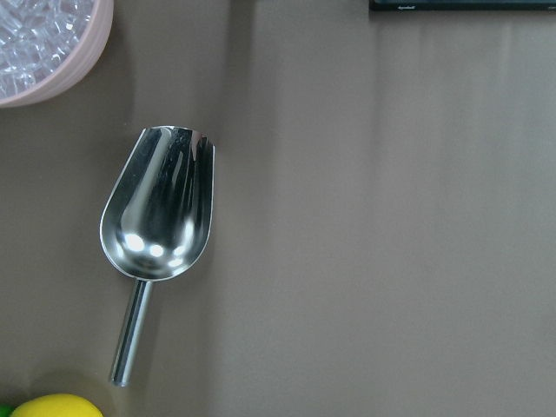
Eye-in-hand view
depth to pixel (x=367, y=262) (centimeters) = 41
depth to pixel (x=376, y=82) (centimeters) = 40
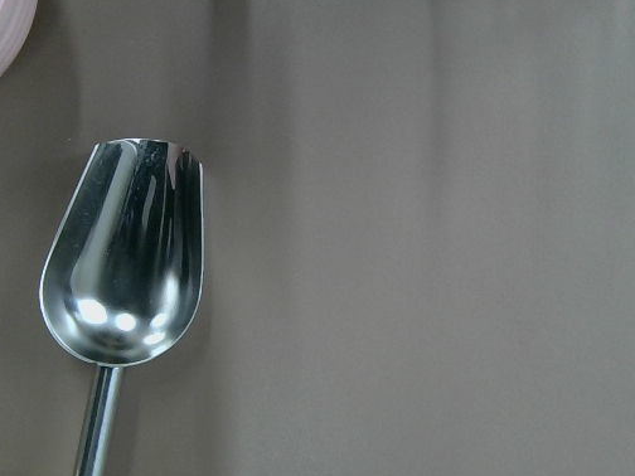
depth to pixel (x=148, y=365) (centimeters) = 40
depth to pixel (x=512, y=440) (centimeters) = 40
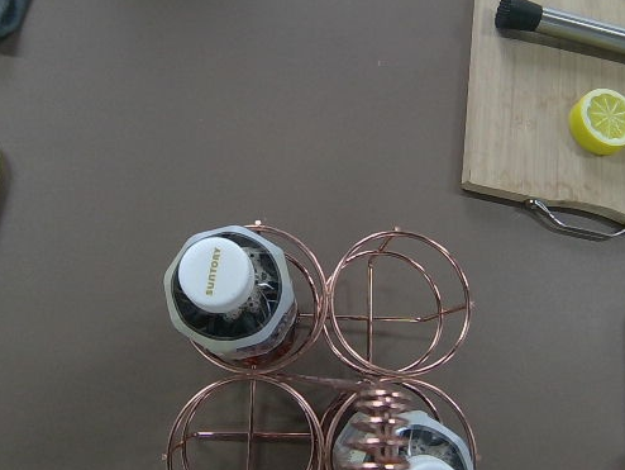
depth to pixel (x=204, y=284) (centimeters) = 27
depth to pixel (x=128, y=445) (centimeters) = 42
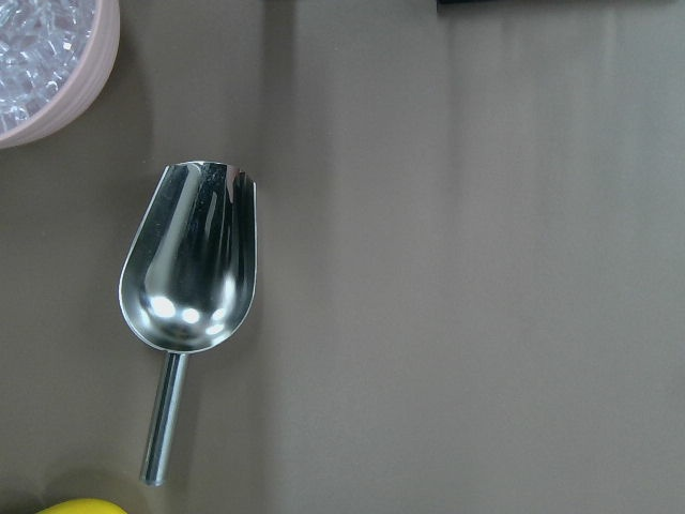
depth to pixel (x=560, y=486) (centimeters) = 41
depth to pixel (x=105, y=257) (centimeters) = 40
